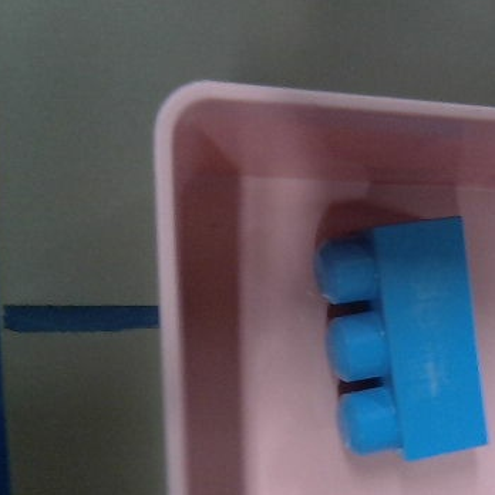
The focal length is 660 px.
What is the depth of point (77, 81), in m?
0.247
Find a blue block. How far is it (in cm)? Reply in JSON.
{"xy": [411, 339], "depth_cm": 25.9}
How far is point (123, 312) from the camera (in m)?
0.262
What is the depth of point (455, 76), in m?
0.288
